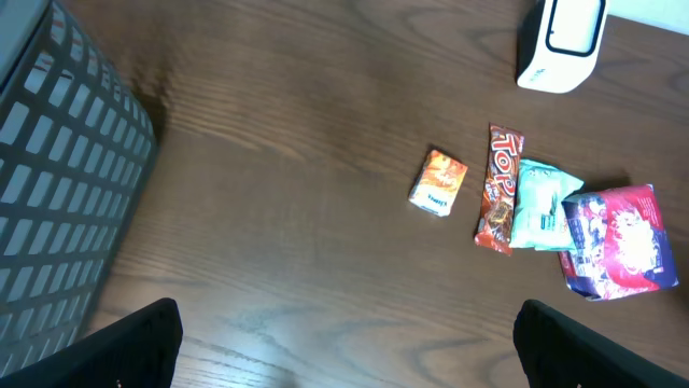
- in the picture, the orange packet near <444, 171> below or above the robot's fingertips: above
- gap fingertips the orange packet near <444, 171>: 15.5 inches
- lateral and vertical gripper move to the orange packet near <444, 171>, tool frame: right by 5.0 inches, then down by 4.1 inches
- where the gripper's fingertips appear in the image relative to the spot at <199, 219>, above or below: below
